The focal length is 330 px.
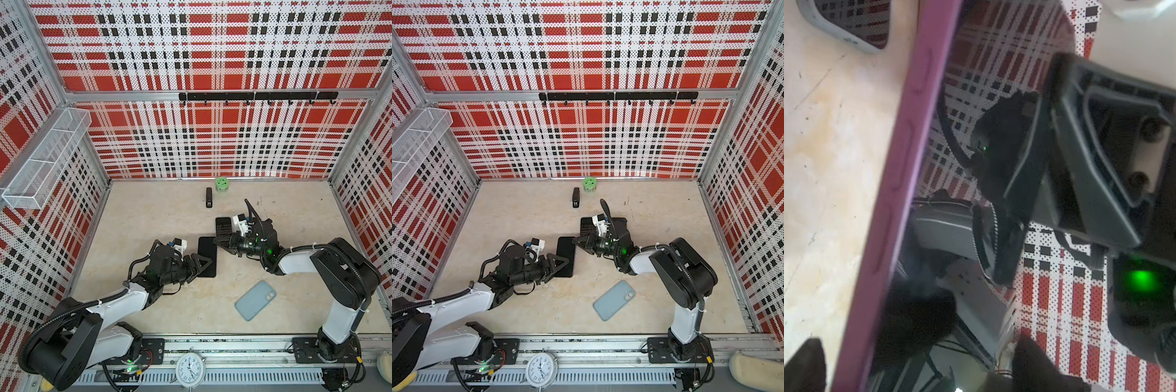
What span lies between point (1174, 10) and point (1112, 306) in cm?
15.8

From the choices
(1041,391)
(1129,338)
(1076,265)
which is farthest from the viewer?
(1076,265)

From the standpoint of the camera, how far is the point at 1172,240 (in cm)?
15.1

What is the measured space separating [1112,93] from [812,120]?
5.61 inches

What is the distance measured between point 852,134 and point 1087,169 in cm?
14.3

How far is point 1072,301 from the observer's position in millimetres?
756

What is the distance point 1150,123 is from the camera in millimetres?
151

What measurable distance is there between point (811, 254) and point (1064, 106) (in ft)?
0.491

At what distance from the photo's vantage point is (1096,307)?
0.743 metres

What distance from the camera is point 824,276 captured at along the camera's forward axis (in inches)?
7.27

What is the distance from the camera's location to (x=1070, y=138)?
0.110 metres

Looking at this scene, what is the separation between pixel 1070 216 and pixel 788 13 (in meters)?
0.164

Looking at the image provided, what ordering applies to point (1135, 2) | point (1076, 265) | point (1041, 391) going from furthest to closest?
point (1076, 265), point (1135, 2), point (1041, 391)

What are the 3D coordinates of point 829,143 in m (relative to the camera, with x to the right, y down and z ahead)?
(-0.088, -0.029, 0.179)

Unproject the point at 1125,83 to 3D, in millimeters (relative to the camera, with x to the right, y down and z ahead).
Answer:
(51, -39, 128)

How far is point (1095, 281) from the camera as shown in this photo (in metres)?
0.740

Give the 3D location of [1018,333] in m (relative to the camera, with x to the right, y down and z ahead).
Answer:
(0.079, 0.288, 0.792)

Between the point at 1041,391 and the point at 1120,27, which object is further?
the point at 1120,27

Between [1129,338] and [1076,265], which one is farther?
[1076,265]

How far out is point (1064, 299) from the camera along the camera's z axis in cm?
75.9

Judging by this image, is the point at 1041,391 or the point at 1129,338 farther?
the point at 1129,338

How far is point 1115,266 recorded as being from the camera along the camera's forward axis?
0.694 feet

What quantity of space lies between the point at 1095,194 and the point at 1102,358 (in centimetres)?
71.4
